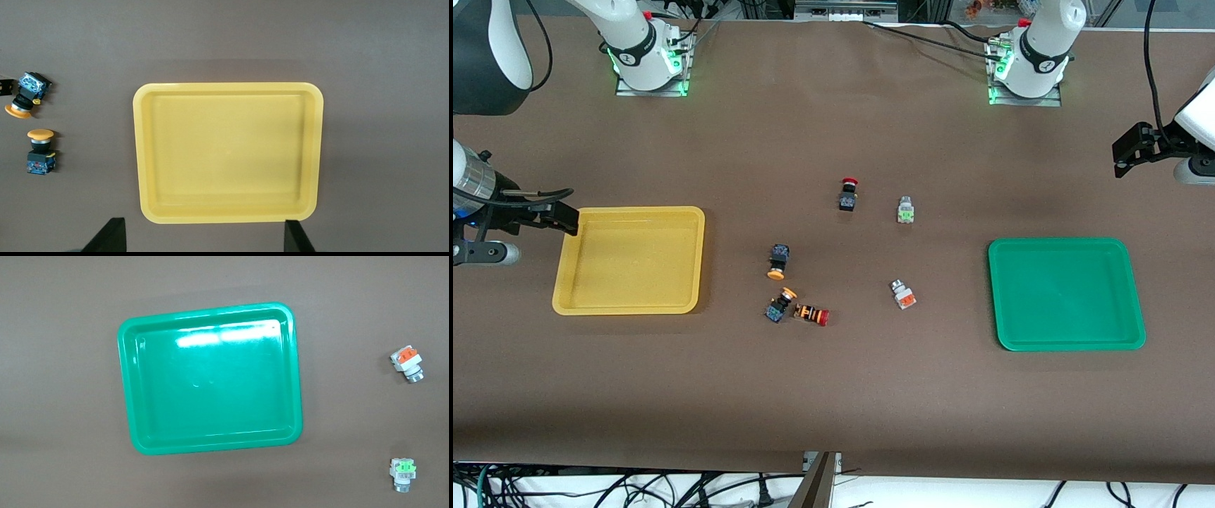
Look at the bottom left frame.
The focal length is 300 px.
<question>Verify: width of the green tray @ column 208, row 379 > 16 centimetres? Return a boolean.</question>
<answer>true</answer>
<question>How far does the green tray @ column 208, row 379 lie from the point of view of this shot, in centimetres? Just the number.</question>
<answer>59.7</answer>
